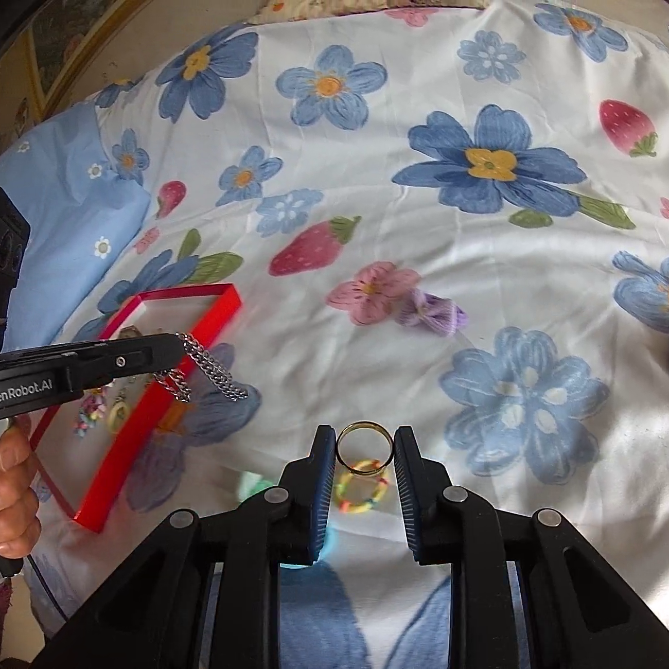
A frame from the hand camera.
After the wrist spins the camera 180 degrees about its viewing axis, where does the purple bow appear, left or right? left
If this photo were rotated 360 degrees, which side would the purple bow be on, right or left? right
